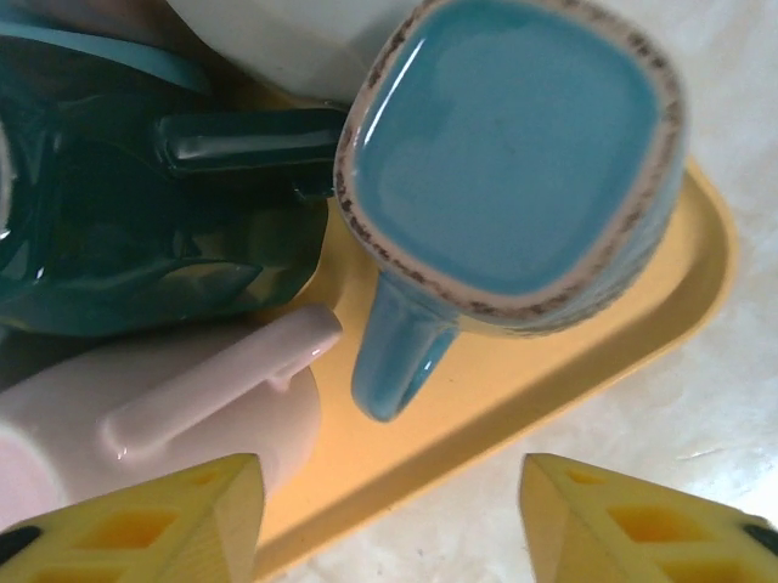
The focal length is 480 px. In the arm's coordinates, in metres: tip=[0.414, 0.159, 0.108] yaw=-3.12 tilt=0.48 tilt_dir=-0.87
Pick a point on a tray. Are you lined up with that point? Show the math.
Tray: pixel (492, 388)
Going straight down, the gripper lands at: (467, 370)
Offset right in the image ≈ 0.010 m
Offset up in the image ≈ -0.007 m
Image right, in the arm's axes = (cos(yaw), sin(yaw)) = (cos(-3.12), sin(-3.12)) = (-1.000, -0.022)
Image up, in the arm's axes = (-sin(yaw), cos(yaw)) = (0.022, -1.000)
Move = offset right · image right + offset up · image up = 0.010 · (-1.000, -0.022) + (-0.007) · (0.022, -1.000) = (-0.010, 0.007) m
New position = tip + move = (0.414, 0.159) + (-0.010, 0.007) = (0.404, 0.166) m
Length of the move = √((-0.010)² + 0.007²) = 0.012 m
Lined up (within 0.02 m)? 0.012 < 0.02, so yes
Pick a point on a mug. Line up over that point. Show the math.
Mug: pixel (508, 163)
Going straight down, the gripper lands at: (467, 370)
Offset right in the image ≈ 0.022 m
Offset up in the image ≈ 0.057 m
Image right, in the arm's axes = (cos(yaw), sin(yaw)) = (cos(-3.12), sin(-3.12)) = (-1.000, -0.022)
Image up, in the arm's axes = (-sin(yaw), cos(yaw)) = (0.022, -1.000)
Move = offset right · image right + offset up · image up = 0.022 · (-1.000, -0.022) + 0.057 · (0.022, -1.000) = (-0.021, -0.057) m
New position = tip + move = (0.414, 0.159) + (-0.021, -0.057) = (0.393, 0.102) m
Length of the move = √((-0.021)² + (-0.057)²) = 0.061 m
Lined up before the move (within 0.02 m)? 0.061 ≥ 0.02, so no
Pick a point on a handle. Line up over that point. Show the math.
Handle: pixel (271, 355)
Going straight down, the gripper lands at: (467, 370)
Offset right in the image ≈ -0.052 m
Offset up in the image ≈ 0.013 m
Image right, in the arm's axes = (cos(yaw), sin(yaw)) = (cos(-3.12), sin(-3.12)) = (-1.000, -0.022)
Image up, in the arm's axes = (-sin(yaw), cos(yaw)) = (0.022, -1.000)
Move = offset right · image right + offset up · image up = -0.052 · (-1.000, -0.022) + 0.013 · (0.022, -1.000) = (0.052, -0.012) m
New position = tip + move = (0.414, 0.159) + (0.052, -0.012) = (0.466, 0.147) m
Length of the move = √(0.052² + (-0.012)²) = 0.053 m
Lined up before the move (within 0.02 m)? 0.053 ≥ 0.02, so no
